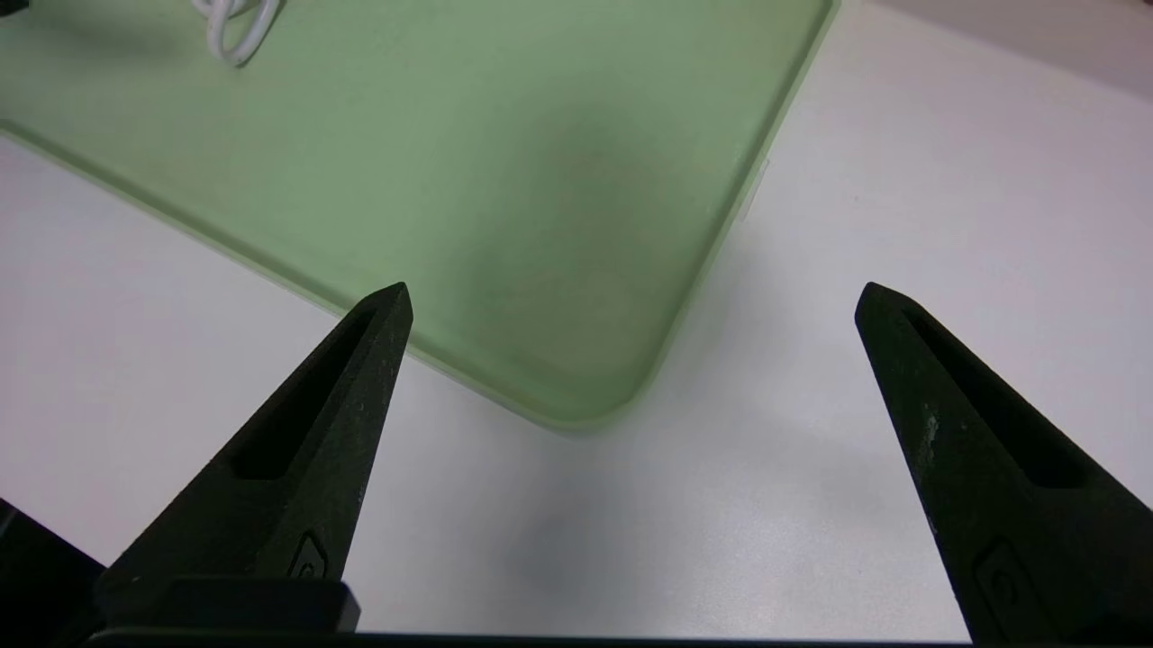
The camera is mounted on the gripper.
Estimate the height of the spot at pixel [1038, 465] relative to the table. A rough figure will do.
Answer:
Roughly 159 mm
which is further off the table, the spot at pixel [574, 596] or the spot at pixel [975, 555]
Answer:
The spot at pixel [975, 555]
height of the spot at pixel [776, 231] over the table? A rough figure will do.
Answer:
Roughly 0 mm
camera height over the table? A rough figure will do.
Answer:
Roughly 240 mm
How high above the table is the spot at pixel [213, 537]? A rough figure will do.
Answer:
Roughly 176 mm
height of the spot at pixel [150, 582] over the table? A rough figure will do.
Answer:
Roughly 182 mm
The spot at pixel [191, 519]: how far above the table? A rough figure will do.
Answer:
Roughly 175 mm
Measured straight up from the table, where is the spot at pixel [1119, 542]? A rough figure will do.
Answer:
Roughly 170 mm
